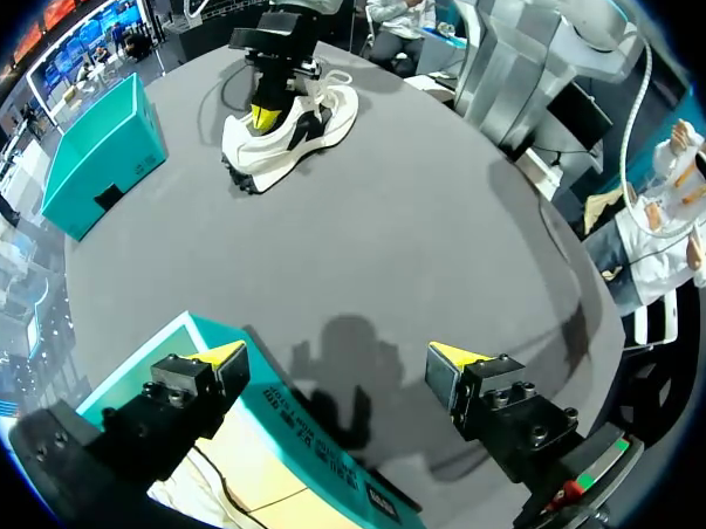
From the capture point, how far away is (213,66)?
0.529 metres

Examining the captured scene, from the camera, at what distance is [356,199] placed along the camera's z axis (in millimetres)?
367

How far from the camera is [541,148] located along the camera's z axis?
31.23 inches

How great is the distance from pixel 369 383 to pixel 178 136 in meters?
0.608

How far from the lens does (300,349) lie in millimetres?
287

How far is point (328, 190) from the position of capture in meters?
0.369

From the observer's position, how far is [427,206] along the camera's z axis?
14.72 inches

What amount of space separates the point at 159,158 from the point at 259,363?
17.64 inches

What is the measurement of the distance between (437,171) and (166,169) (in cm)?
52.5

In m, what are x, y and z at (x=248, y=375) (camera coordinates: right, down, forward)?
(-0.051, 0.055, 0.107)

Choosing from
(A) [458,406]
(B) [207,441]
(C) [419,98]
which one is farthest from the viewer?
(C) [419,98]

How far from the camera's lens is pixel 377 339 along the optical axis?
299 mm

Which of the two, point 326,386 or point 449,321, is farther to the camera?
point 449,321

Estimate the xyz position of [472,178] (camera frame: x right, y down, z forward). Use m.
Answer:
(0.224, -0.160, 0.406)

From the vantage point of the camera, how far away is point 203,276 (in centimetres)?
30.5

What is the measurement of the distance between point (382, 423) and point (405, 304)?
0.158 meters

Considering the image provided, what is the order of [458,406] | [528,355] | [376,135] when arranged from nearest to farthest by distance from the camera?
[458,406] < [528,355] < [376,135]

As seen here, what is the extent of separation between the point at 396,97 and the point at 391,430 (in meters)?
0.639

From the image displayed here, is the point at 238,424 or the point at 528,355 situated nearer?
the point at 238,424

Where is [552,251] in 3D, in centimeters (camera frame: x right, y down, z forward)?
(39.1, -2.3, 37.1)

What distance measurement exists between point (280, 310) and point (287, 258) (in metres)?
0.072

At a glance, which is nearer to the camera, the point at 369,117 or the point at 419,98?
the point at 369,117

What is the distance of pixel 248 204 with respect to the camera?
0.350m
